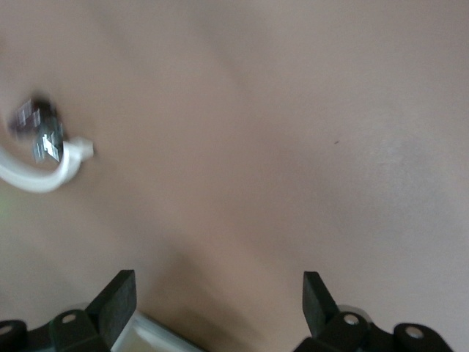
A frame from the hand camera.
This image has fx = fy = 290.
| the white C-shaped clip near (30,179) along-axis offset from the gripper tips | 0.248 metres |
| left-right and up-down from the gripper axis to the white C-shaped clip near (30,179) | left: 0.289 metres; up: 0.040 metres |
